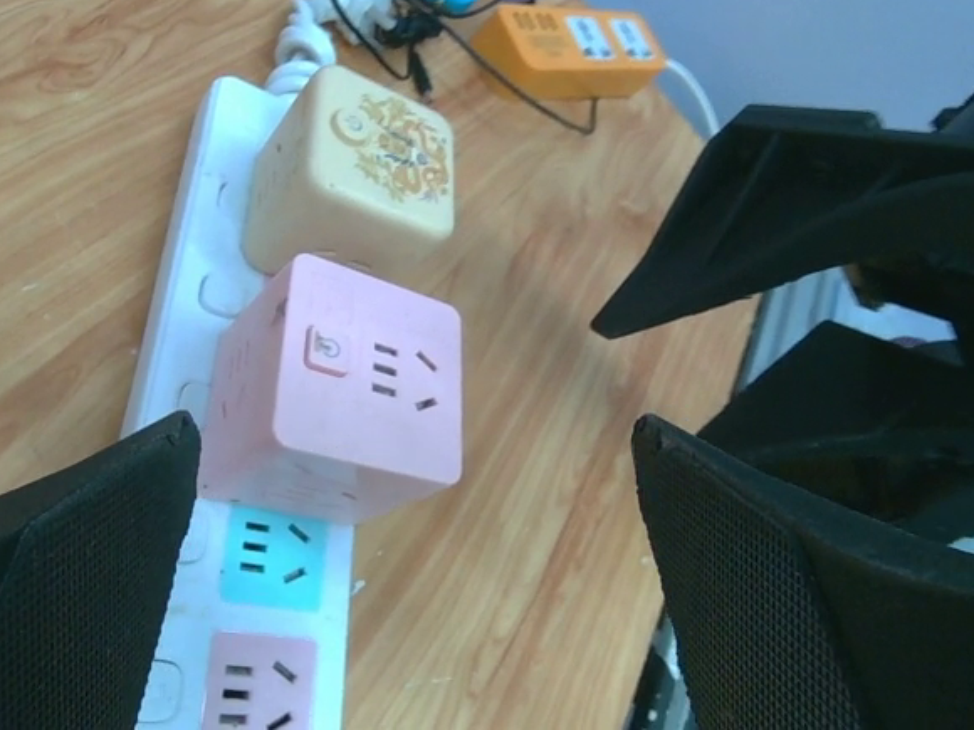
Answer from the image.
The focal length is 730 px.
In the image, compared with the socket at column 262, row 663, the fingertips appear higher.
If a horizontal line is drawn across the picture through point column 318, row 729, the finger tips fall above it.
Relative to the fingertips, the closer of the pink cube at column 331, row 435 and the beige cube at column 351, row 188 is the pink cube.
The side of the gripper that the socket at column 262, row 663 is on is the left.
